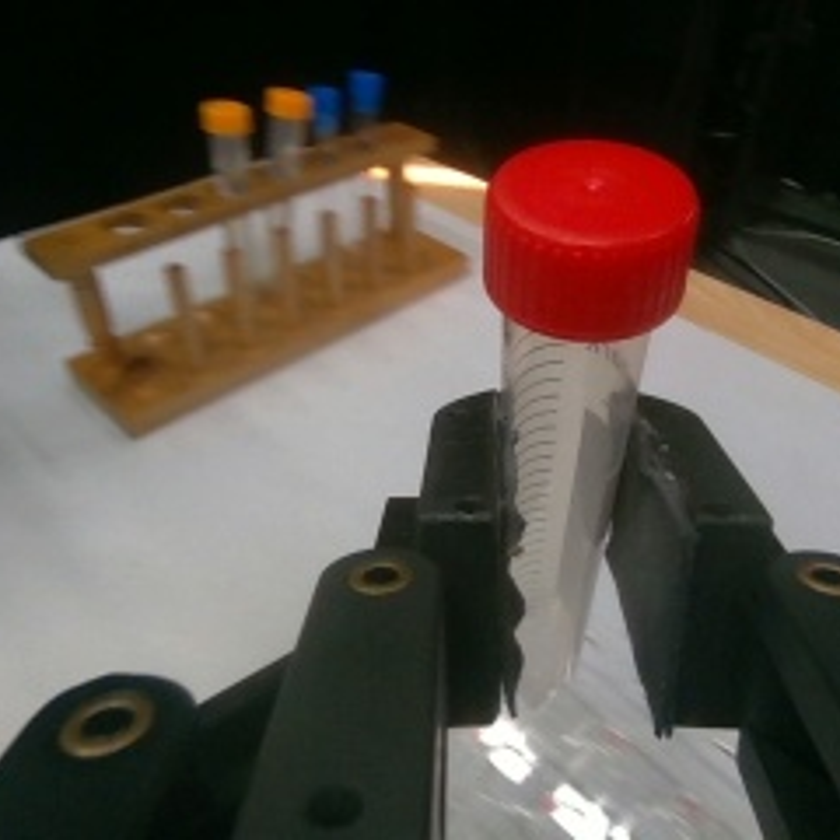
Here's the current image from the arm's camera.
- Pick the red cap at [593, 201] as your reference: is the orange cap at [225, 117] to the left or to the right in the frame?
A: left
B: right
- A
- Is the red cap at [593, 201] farther from the camera or closer to it than the orange cap at [225, 117]?
A: closer
B: farther
- A
- Is the measured width of the red cap at [593, 201] below 2.9 centimetres?
A: No
B: Yes
- B
